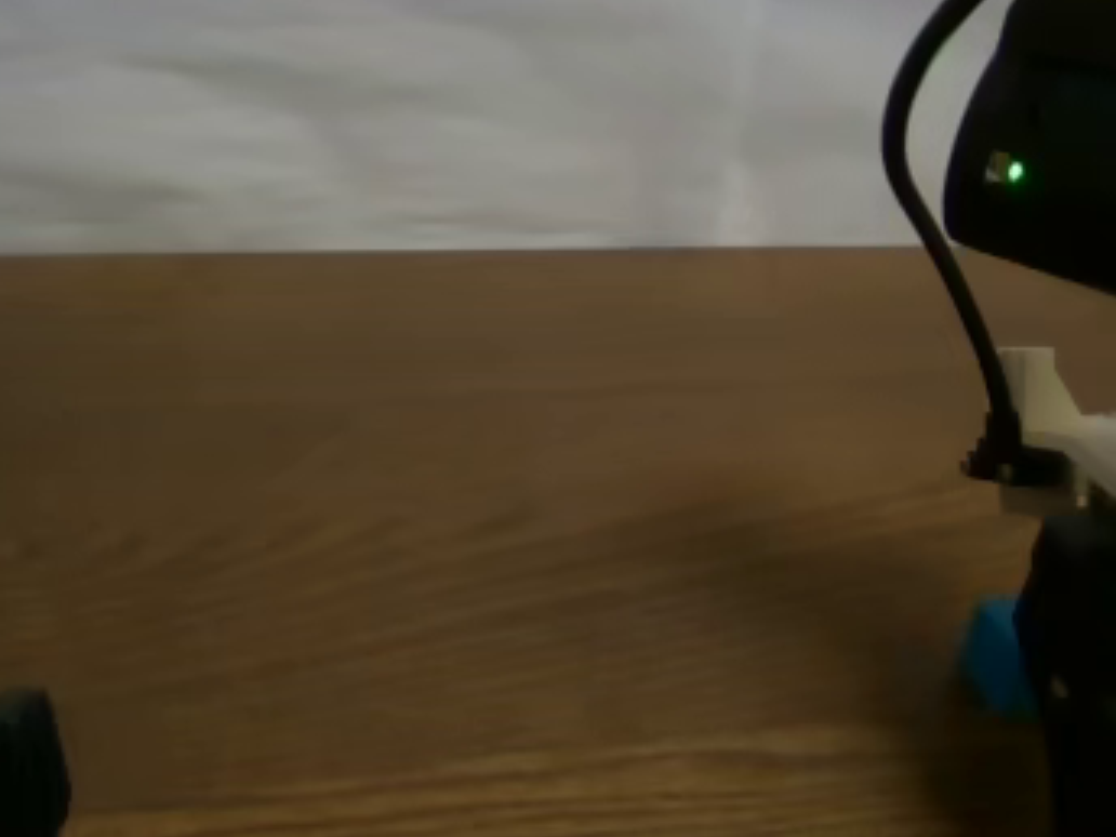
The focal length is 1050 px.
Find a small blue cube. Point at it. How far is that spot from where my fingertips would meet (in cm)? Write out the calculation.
Where the fingertips would meet: at (559, 763), depth ≈ 9.7 cm
Small blue cube: at (991, 660), depth ≈ 35.2 cm
Ahead = object depth − fingertip depth = 35.2 − 9.7 = 25.5 cm
Right of the fingertips ≈ 14.5 cm
Down from the fingertips ≈ 6.0 cm
Total distance = √(ahead² + right² + down²) = √(25.5² + 14.5² + 6.0²) = 29.9 cm
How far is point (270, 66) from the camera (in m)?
0.561
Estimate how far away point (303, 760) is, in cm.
31.0
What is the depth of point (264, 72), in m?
0.562
